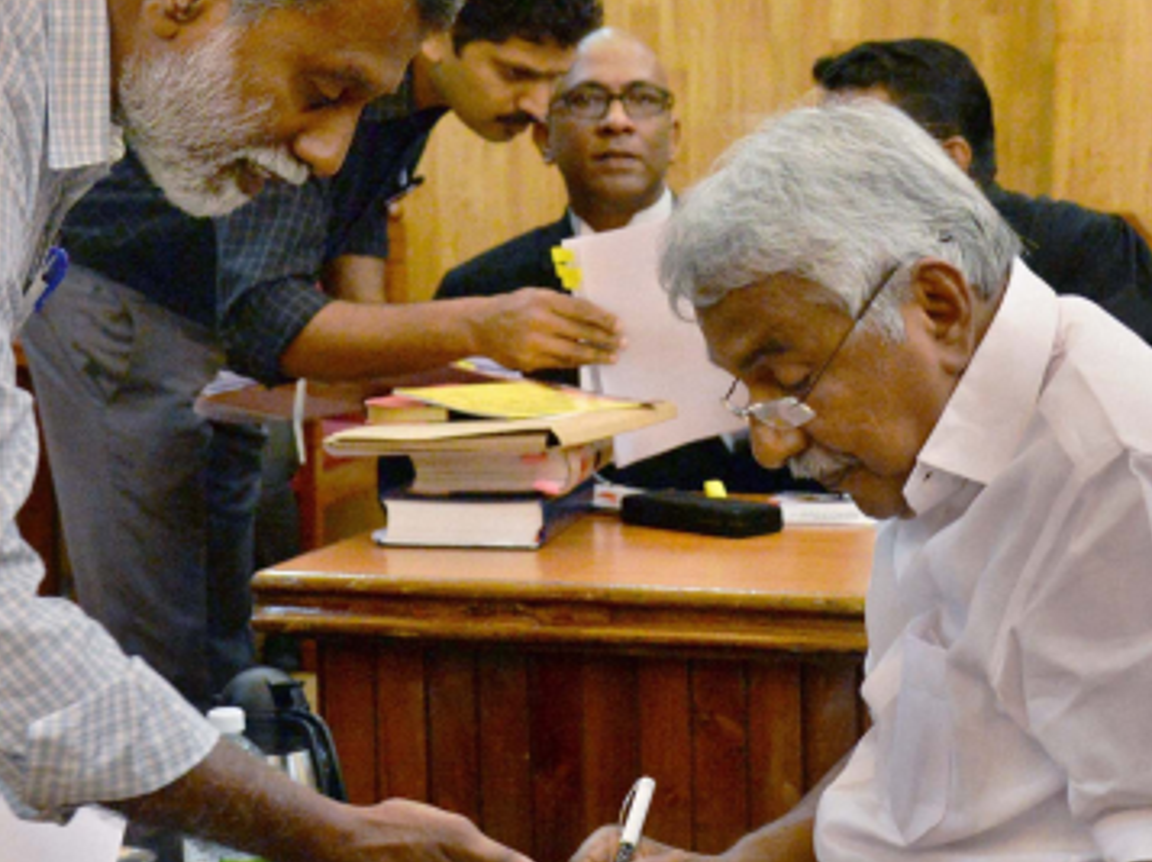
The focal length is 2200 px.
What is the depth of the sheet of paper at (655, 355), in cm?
269.1
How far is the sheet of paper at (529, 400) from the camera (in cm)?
260.0
